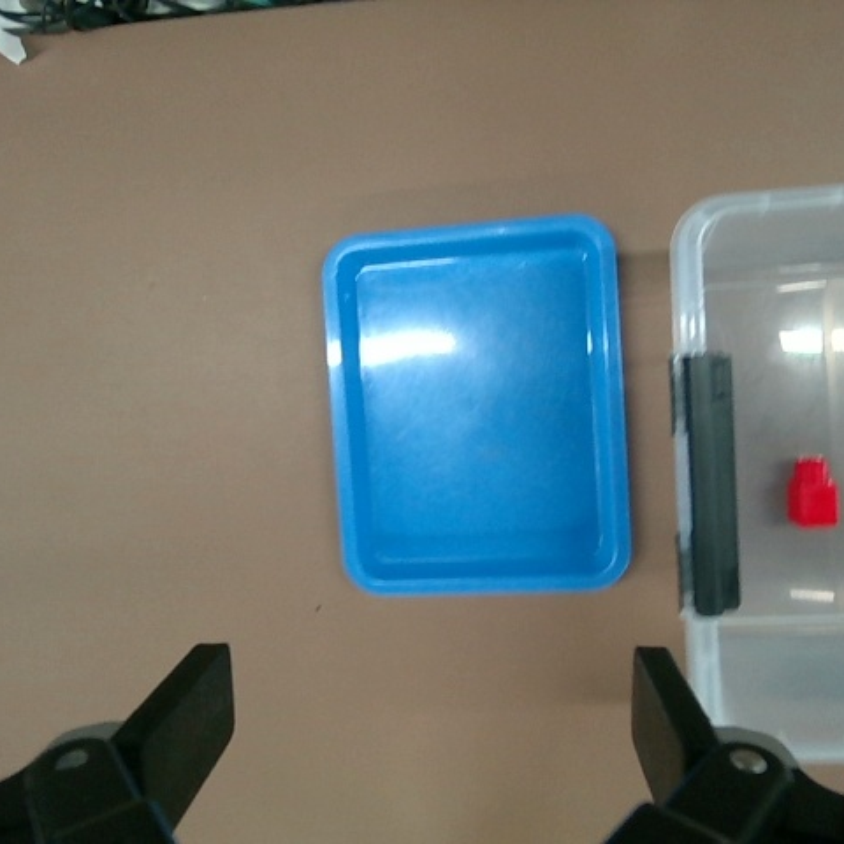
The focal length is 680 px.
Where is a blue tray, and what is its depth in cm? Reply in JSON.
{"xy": [475, 343], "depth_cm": 63.6}
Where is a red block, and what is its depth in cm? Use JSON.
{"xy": [814, 505], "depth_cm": 57.6}
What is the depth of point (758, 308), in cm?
60.5
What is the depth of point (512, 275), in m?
0.628
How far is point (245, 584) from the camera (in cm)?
68.1
